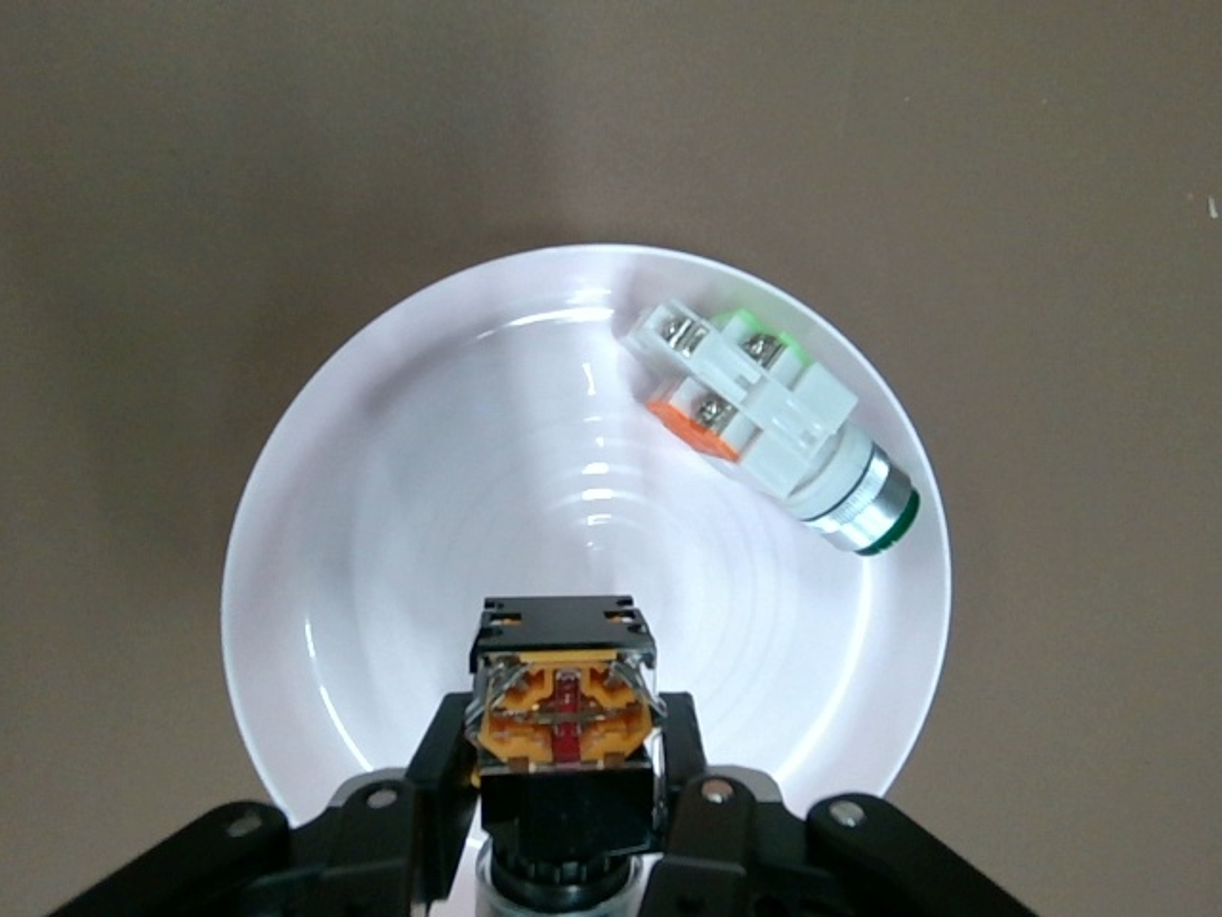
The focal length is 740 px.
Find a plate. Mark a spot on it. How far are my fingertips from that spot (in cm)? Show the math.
Where the fingertips would meet: at (566, 730), depth ≈ 16.4 cm
Plate: at (472, 453), depth ≈ 19.1 cm
Forward = object depth − fingertip depth = 19.1 − 16.4 = 2.7 cm
Right of the fingertips ≈ -2.6 cm
Down from the fingertips ≈ -6.2 cm
Straight-line distance = √(forward² + right² + down²) = √(2.7² + (-2.6)² + (-6.2)²) = 7.2 cm
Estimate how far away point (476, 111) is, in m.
0.184
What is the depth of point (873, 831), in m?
0.103
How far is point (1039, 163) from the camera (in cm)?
20.8
